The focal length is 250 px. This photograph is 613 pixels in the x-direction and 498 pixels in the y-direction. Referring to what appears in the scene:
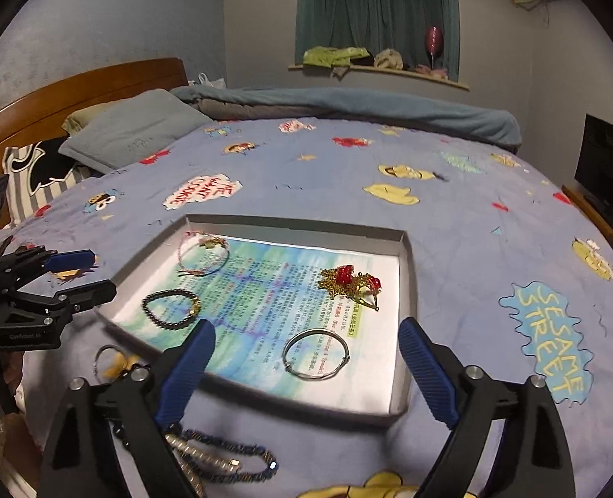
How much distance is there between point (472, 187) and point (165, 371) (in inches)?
22.75

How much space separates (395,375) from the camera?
15.8 cm

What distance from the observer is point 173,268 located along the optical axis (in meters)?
0.279

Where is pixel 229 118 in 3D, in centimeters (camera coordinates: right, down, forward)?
(-38.7, -66.7, 111.6)

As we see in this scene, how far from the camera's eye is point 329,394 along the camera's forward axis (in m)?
0.153

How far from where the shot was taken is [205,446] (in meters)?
0.123

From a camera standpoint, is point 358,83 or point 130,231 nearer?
point 130,231

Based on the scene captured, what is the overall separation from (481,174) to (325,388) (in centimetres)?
63.5

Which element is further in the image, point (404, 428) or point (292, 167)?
point (292, 167)

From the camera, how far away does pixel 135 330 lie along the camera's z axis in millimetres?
199

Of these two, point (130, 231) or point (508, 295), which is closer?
point (508, 295)

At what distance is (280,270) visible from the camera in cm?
26.7

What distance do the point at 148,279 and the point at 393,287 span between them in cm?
28.2

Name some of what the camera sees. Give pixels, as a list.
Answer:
- thin silver bangle (316, 354)
- blue beaded chain (247, 476)
- shallow tray (405, 314)

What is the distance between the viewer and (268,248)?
0.987 ft

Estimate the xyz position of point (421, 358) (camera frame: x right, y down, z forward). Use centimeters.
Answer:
(4.5, 4.2, 8.4)

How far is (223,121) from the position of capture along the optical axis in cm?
110.8

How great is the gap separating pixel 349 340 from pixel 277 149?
61.2 cm
